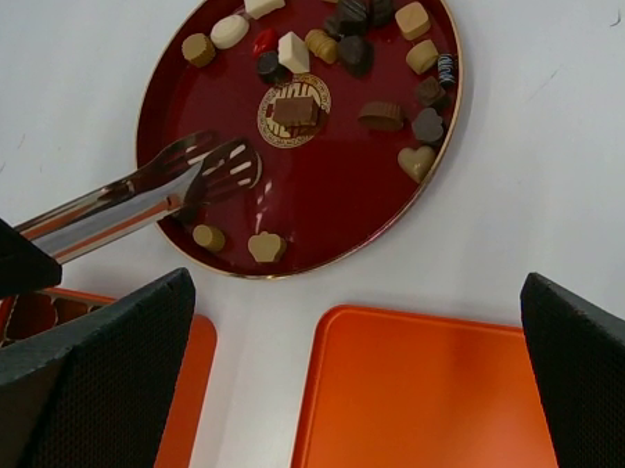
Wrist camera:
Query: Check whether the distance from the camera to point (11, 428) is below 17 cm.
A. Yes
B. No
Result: A
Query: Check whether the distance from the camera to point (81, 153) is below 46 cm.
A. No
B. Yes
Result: A
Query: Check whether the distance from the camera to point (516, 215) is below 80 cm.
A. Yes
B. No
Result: A
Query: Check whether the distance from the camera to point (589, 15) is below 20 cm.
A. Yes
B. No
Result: B
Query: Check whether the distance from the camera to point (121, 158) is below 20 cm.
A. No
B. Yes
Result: A
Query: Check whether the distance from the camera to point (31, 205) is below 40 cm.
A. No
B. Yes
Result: A
